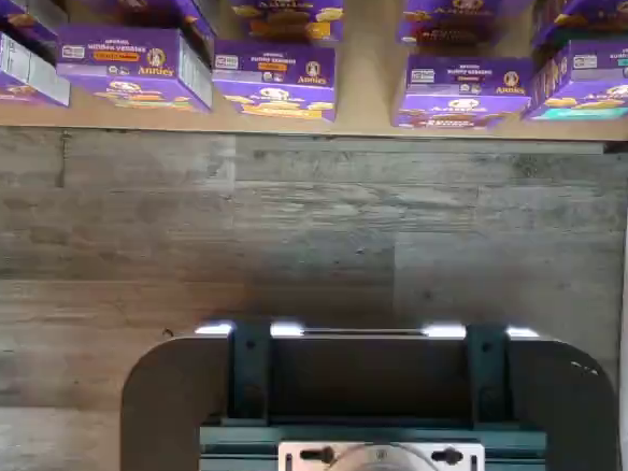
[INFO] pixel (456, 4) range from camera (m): 0.761
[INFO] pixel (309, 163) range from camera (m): 0.999
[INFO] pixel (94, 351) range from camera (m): 1.010
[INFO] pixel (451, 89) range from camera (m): 0.721
